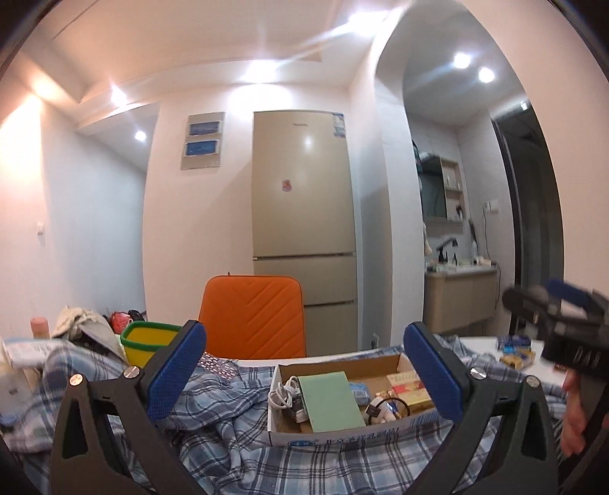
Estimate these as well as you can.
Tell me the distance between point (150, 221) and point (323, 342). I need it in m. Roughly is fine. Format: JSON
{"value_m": 1.5}
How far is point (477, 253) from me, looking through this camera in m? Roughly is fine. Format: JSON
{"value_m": 1.7}
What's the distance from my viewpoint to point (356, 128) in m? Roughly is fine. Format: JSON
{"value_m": 1.7}
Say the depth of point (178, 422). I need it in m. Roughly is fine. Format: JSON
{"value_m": 0.2}
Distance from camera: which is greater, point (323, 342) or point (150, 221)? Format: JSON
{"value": "point (150, 221)"}
